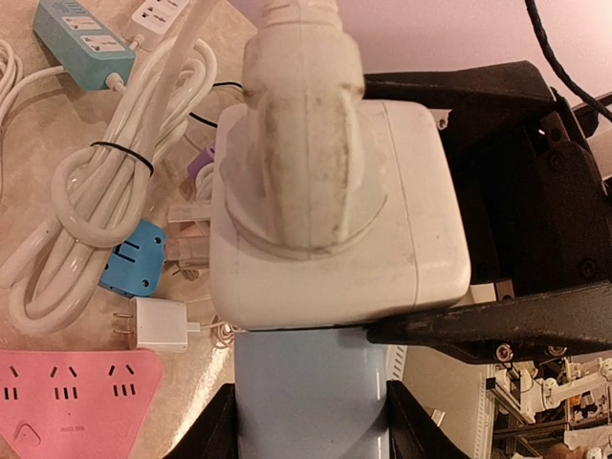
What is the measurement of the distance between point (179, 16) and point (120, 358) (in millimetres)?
422

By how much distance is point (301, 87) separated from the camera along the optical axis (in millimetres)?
46

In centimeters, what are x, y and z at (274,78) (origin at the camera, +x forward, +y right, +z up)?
(4.7, -0.5, 2.2)

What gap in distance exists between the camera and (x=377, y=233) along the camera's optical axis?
6.7 centimetres

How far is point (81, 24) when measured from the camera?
0.735 feet

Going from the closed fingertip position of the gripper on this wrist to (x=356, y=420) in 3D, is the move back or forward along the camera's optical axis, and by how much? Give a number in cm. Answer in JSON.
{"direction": "back", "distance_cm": 1.7}

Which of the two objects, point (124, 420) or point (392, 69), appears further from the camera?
point (392, 69)

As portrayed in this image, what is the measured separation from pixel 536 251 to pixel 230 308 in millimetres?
107

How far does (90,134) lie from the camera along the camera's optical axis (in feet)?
0.867

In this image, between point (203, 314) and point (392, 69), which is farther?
point (392, 69)

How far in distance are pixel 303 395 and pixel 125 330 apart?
21.6cm

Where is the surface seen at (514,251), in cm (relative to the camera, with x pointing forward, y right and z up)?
(11.4, 8.0, -0.8)

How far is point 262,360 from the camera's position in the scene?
8.1 centimetres

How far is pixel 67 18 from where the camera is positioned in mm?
216

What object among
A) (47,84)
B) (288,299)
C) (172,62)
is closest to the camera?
(288,299)

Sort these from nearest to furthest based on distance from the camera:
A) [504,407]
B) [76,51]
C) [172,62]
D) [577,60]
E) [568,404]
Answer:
[172,62], [76,51], [577,60], [504,407], [568,404]

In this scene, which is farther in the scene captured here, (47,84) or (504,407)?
(504,407)

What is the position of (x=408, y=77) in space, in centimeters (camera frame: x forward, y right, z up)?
(8.6, 2.9, 4.3)

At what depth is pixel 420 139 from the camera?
77 millimetres

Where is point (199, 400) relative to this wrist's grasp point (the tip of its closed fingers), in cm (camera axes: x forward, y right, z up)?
(16.1, -9.4, -9.5)

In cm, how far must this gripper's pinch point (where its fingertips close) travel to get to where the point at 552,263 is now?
9.4

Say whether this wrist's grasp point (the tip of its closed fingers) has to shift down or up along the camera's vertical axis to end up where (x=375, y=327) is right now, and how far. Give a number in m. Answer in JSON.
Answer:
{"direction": "up", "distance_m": 0.028}

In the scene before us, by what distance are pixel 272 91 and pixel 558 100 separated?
12.5 centimetres

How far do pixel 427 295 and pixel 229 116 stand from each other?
60 mm

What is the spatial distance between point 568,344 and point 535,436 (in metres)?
3.420

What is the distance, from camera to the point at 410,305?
0.067 m

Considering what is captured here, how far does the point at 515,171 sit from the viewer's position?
11.3 centimetres
